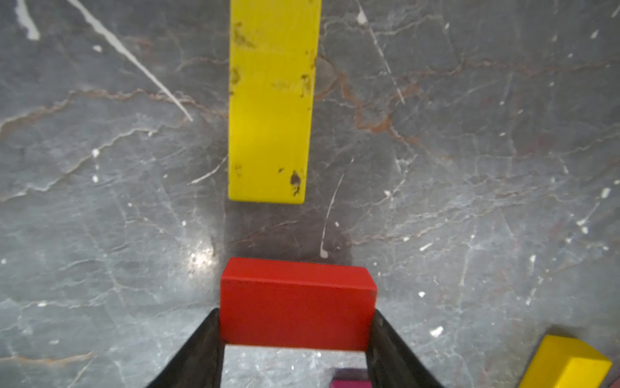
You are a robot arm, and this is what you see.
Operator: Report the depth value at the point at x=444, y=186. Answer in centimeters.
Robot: ~10.3 cm.
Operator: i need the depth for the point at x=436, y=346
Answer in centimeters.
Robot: ~12.4 cm.
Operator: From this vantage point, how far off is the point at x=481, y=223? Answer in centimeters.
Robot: ~11.0 cm.
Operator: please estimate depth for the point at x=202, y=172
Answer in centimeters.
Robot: ~8.9 cm.
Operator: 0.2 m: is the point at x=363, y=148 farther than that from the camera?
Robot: Nope.
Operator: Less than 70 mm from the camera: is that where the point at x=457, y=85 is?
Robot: Nope.
